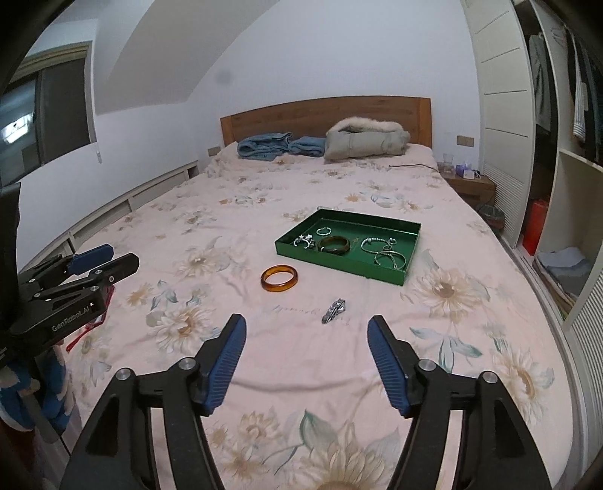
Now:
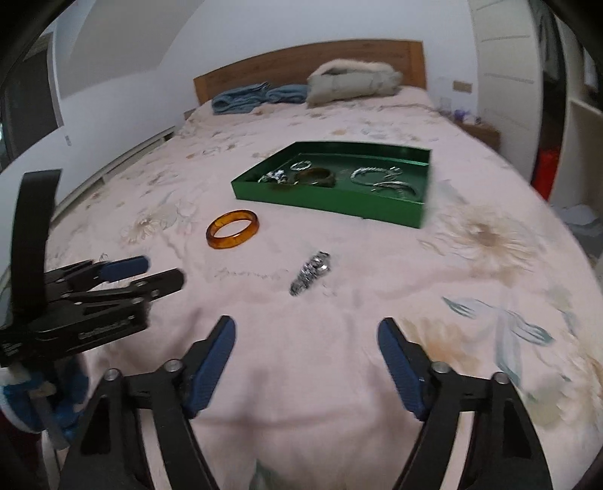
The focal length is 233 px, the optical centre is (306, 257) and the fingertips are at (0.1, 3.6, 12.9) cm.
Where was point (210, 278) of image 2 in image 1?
[269, 311]
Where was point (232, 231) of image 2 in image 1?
[280, 281]
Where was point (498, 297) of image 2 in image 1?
[445, 328]
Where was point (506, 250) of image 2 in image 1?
[458, 300]
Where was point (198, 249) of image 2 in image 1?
[255, 290]
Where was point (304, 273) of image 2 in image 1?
[330, 311]
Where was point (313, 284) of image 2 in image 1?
[335, 318]
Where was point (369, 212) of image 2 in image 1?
[371, 274]
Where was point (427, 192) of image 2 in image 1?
[412, 260]
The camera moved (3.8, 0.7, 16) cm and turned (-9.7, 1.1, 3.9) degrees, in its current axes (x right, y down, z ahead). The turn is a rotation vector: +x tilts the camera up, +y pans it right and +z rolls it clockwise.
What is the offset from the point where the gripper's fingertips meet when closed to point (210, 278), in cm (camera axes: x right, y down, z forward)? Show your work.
Same point in image 1: (269, 311)
Lens distortion: too large to triangulate
Estimated depth: about 24.5 cm
Right of the camera: about -10.8 cm
Down from the camera: about 2.4 cm
From the fingertips = (right, down, depth) - fingertips = (-10.8, 2.4, 24.5) - (0.1, 3.6, 12.9) = (-10.9, -1.2, 11.6) cm
Between the fingers? no
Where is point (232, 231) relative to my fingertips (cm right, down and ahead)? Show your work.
Same point in image 1: (280, 281)
Lens distortion: small
Without the rotation = (280, 281) rotated by (9.7, -1.1, -3.9) degrees = (276, 243)
Shift in x = 276 - 232 = 44 px
Pixels from centre = 276 - 306 = -30 px
Depth = (focal length * move right - pixels from centre * move ahead) / shift = (233 * 3.8 - (-30) * 16) / 44 = (885.4 - (-480)) / 44 = 1365.4 / 44 = 31.0 cm
Right of the camera: about -10.2 cm
Down from the camera: about -3.5 cm
From the fingertips = (right, down, depth) - fingertips = (-10.2, -3.5, 31.0) - (0.1, 3.6, 12.9) = (-10.3, -7.1, 18.1) cm
Between the fingers? no
